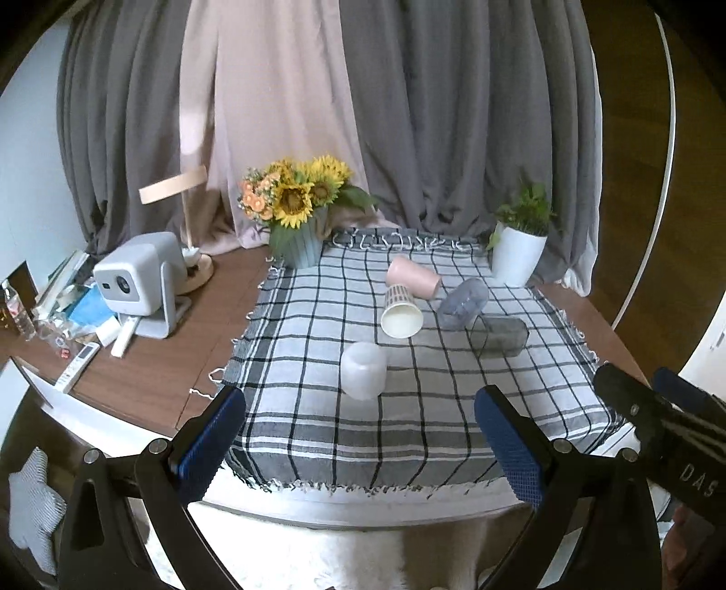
Please report the distance between the lens and the projector near column 136, row 277.
about 0.360 meters
Which one is deeper in the image, the spot at column 238, row 310 or the checked cloth near column 399, row 386?
the spot at column 238, row 310
Which is closer to the camera if you compare the spot at column 576, row 428 and the spot at column 401, row 506?
the spot at column 576, row 428
Checking: how far is the white cup near column 363, row 370 from my camera right now?
about 0.355 meters
In terms of depth, which comes first from the camera: the spot at column 513, row 174 or the spot at column 234, row 417?
the spot at column 234, row 417
